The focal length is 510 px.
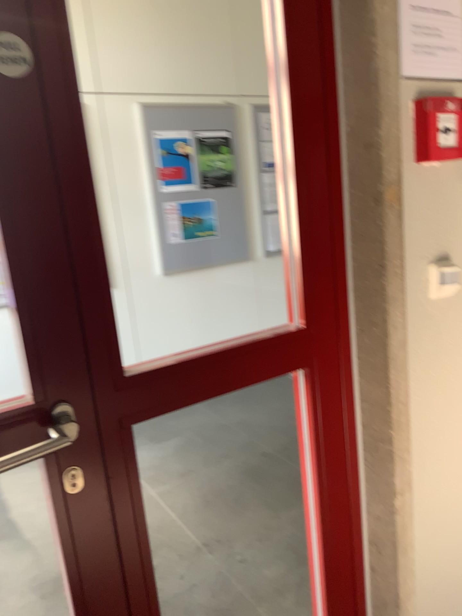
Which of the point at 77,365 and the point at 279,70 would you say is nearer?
the point at 77,365

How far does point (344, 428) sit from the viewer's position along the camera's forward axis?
3.96ft

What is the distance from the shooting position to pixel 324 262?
3.62 ft

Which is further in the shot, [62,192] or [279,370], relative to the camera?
[279,370]

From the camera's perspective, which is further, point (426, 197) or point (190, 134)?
point (190, 134)

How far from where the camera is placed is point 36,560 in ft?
6.99

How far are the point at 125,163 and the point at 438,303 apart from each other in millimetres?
2820

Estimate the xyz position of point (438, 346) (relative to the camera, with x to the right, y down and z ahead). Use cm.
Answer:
(51, 10, 126)

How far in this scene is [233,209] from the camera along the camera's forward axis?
409cm

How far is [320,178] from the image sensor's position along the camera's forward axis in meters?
1.06

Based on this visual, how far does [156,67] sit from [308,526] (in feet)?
10.9

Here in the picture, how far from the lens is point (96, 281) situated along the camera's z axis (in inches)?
33.0

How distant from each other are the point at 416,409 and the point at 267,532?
1.15m

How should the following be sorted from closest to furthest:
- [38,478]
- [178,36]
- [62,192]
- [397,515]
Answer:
[62,192]
[397,515]
[38,478]
[178,36]

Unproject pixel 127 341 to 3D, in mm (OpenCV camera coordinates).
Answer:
(-775, 263, 3783)

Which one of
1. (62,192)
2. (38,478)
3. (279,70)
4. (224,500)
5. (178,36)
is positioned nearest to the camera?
(62,192)

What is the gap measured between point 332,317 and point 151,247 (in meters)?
2.76

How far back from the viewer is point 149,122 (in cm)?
360

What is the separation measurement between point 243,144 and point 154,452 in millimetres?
2474

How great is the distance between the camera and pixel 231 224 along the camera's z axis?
4.10 metres

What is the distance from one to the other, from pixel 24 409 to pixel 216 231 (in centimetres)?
330

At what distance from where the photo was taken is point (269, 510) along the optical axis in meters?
2.28

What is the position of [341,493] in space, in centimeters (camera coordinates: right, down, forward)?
(26, 45, 123)
